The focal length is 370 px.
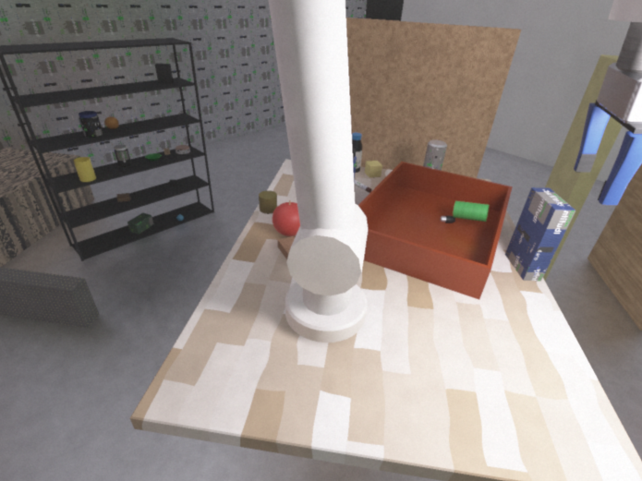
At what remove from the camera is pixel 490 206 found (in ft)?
3.301

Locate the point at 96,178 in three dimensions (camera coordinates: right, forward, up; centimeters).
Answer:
(-119.6, 202.4, 33.1)

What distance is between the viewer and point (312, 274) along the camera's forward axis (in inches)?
21.48

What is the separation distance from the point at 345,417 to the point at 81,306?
1583 millimetres

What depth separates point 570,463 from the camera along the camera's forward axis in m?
0.463

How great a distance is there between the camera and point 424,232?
2.946ft

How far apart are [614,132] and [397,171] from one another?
47.79 inches

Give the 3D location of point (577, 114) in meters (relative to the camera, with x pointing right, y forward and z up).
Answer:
(1.238, 1.795, 0.604)

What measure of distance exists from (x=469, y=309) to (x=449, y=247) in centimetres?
19.6

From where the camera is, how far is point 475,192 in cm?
100.9

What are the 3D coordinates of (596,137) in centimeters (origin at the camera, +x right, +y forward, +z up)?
(34.7, 46.8, 13.0)

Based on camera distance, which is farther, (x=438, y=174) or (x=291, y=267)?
(x=438, y=174)

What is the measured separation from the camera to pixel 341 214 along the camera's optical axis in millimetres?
513

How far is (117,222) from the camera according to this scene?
8.056 feet

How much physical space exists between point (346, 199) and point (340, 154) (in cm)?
6.6

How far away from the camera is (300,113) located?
0.439 metres

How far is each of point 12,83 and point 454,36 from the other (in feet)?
5.761

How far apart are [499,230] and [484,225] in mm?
160

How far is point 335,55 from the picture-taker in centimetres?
41.2
